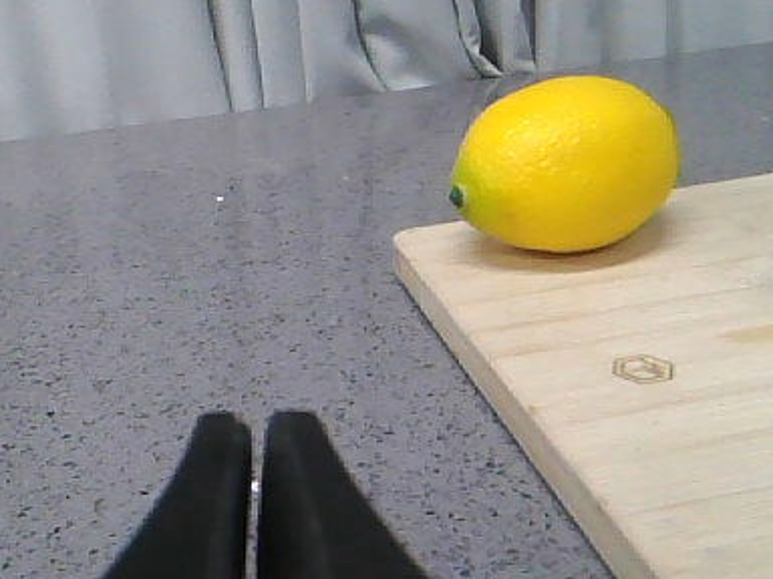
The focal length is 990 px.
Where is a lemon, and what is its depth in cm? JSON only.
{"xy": [568, 161], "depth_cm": 34.6}
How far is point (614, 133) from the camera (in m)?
0.350
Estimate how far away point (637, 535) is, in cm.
22.7
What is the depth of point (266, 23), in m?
0.721
